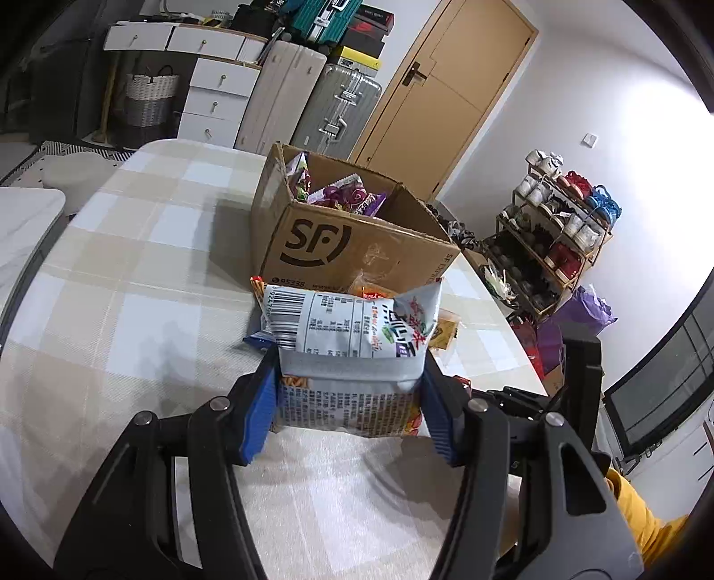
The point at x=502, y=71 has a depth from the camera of 2.00 metres.
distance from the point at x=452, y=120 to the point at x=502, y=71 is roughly 0.96 metres
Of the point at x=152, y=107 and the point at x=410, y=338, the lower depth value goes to the point at x=410, y=338.
